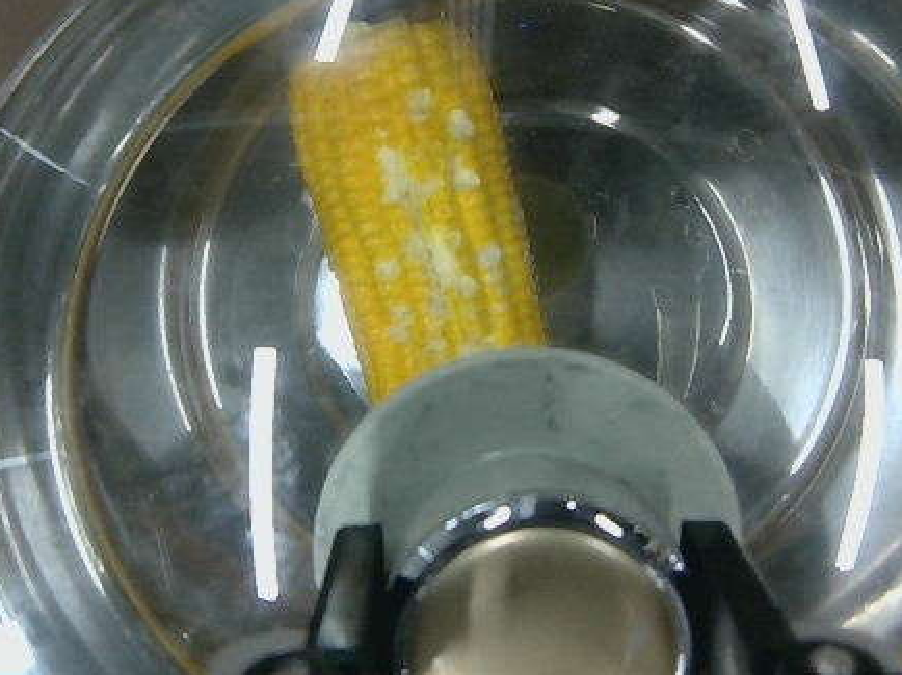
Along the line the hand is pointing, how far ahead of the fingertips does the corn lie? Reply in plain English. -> In the gripper's forward direction, the gap from the tips to the corn measures 7.5 centimeters.
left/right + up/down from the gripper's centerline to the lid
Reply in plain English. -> The in-plane displacement between the gripper axis and the lid amounts to 8.6 centimeters to the right and 4.3 centimeters up.
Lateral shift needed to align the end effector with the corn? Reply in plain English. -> The side offset from the fingertips to the corn works out to 2.3 centimeters to the left.
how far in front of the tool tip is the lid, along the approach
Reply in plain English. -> The gripper's remaining advance to be level with the lid is 9.9 centimeters.
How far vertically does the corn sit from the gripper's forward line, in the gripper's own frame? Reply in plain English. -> In the tool frame, the up-or-down offset from the tool line to the corn is 5.7 centimeters up.
